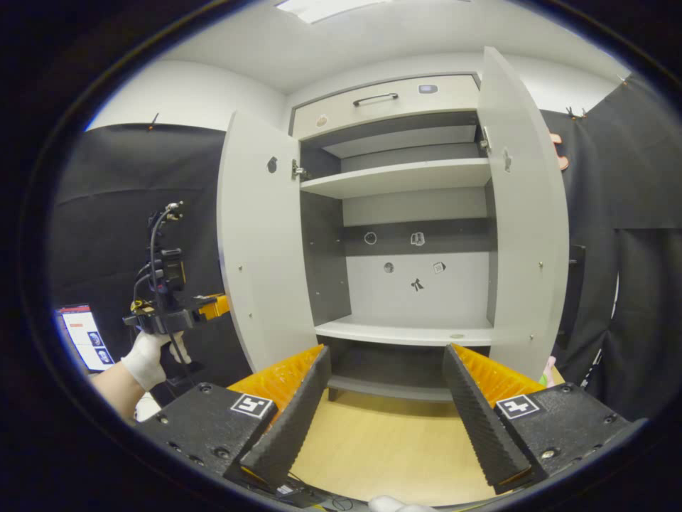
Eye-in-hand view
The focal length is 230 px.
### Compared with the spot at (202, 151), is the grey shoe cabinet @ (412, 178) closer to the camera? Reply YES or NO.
YES

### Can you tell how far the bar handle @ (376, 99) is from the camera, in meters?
0.456 meters

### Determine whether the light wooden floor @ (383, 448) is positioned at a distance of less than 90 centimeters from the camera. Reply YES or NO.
YES

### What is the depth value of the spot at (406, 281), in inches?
31.9 inches

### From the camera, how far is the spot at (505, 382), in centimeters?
7.4 centimeters

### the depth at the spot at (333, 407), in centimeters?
67.1 centimeters

